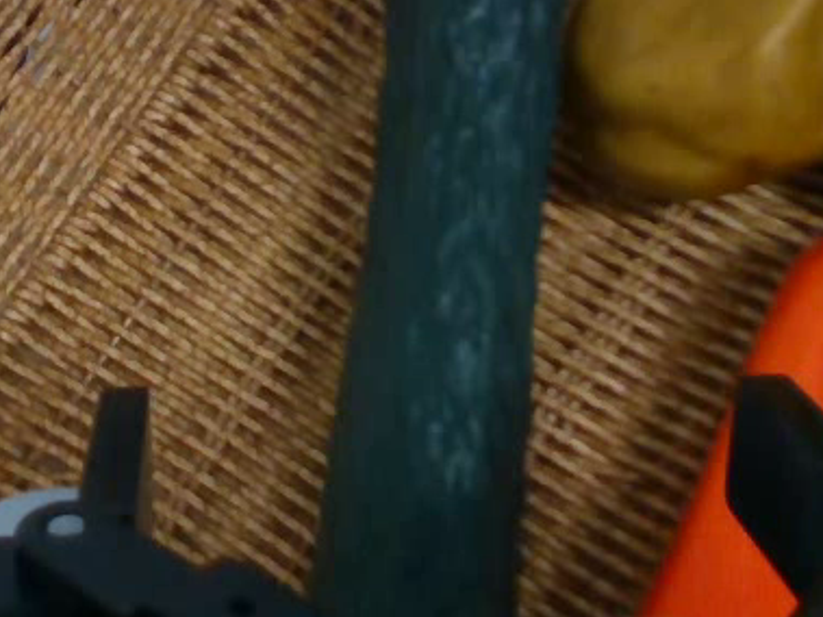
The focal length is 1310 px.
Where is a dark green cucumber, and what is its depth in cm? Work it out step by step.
Position in the image: (426, 468)
Endpoints: (373, 184), (544, 199)
Size in the image = sqrt((544 - 373)**2 + (199 - 184)**2) = 172 px
Real size ~ 3.3 cm
Distance = focal length * real size / size in the image = 1310 * 3.3 / 172 = 25.1 cm
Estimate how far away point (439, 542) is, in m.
0.229
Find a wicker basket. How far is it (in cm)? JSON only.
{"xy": [44, 161], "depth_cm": 31.7}
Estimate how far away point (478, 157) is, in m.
0.246
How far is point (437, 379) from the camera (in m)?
0.236
